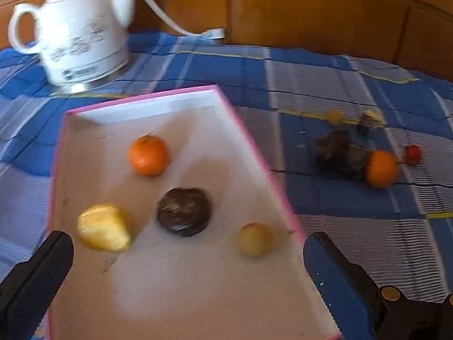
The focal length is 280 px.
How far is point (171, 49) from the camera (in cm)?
50.4
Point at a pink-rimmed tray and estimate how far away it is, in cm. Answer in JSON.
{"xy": [168, 318], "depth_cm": 17.2}
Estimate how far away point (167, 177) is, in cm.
26.9
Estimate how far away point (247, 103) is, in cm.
36.5
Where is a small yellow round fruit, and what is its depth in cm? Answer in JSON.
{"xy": [256, 236], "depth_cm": 19.4}
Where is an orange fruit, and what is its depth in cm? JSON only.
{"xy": [148, 157], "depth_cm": 25.2}
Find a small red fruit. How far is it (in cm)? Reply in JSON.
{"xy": [413, 153], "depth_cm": 26.2}
